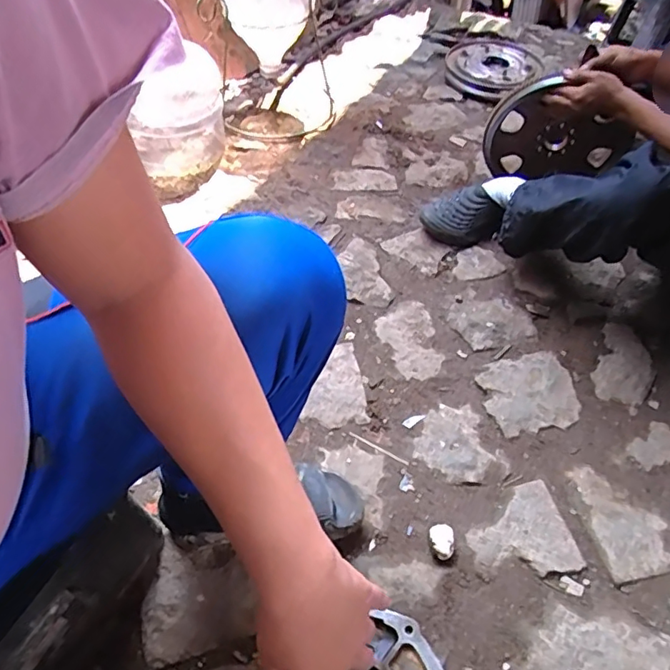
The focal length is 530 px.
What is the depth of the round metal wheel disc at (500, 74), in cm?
168.5
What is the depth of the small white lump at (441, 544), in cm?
81.5
